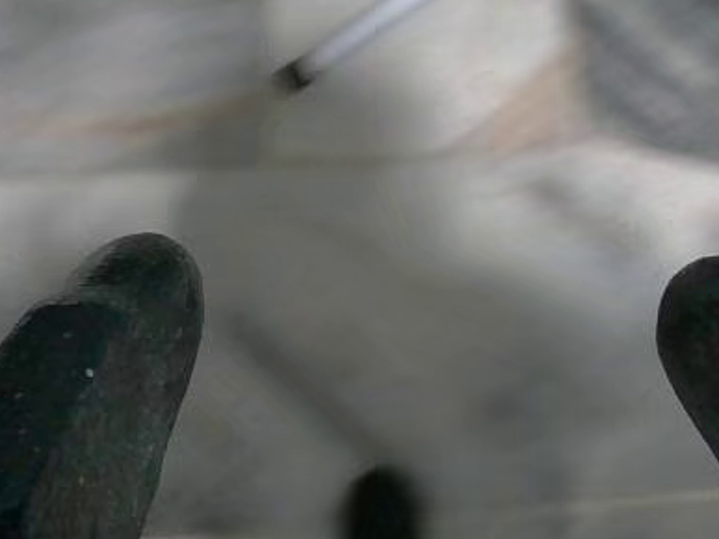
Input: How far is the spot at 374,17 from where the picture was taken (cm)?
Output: About 66.7 centimeters.
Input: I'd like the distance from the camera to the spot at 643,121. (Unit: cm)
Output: About 70.1 centimeters.
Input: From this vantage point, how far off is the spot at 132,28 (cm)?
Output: About 75.8 centimeters.
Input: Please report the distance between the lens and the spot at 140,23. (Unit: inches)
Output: About 29.9 inches.
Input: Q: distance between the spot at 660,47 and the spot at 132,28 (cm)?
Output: About 53.1 centimeters.
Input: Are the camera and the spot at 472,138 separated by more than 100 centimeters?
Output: No.
